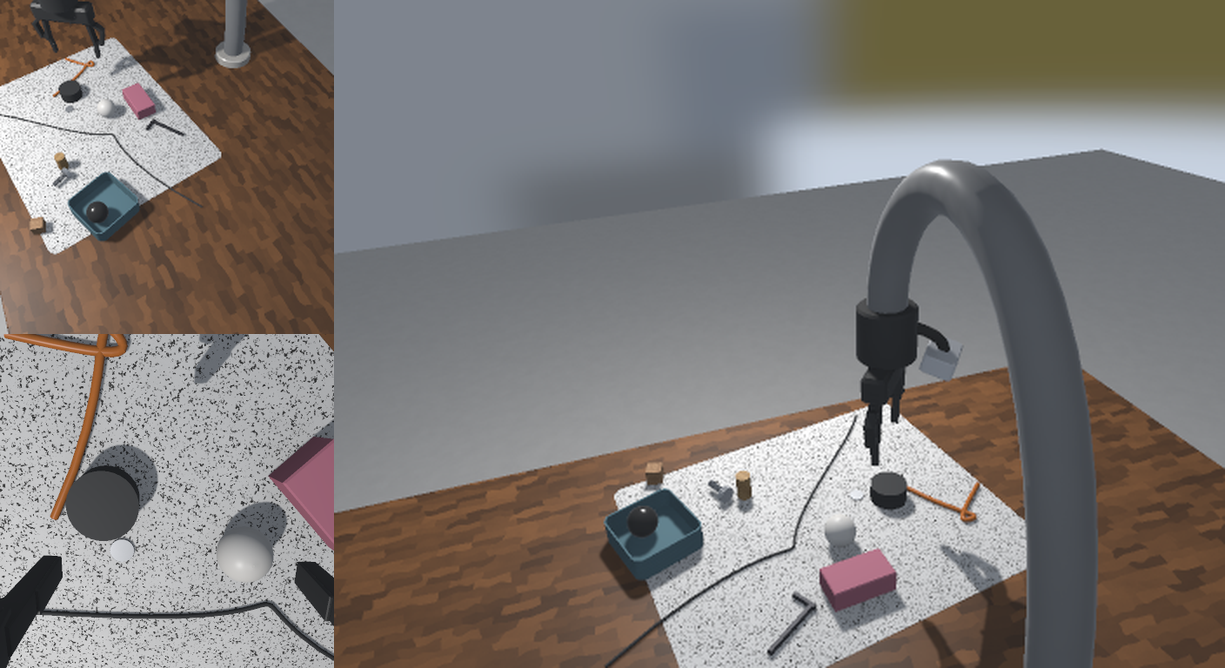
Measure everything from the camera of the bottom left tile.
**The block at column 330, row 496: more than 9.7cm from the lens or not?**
Yes.

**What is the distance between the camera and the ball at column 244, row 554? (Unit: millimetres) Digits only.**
230

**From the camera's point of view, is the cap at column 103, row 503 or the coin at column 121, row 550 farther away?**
coin

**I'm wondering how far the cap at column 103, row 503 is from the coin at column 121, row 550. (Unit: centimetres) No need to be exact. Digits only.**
5

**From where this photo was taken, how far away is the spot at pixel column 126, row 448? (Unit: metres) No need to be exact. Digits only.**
0.25

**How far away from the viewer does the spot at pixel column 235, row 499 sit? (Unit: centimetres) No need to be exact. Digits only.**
26

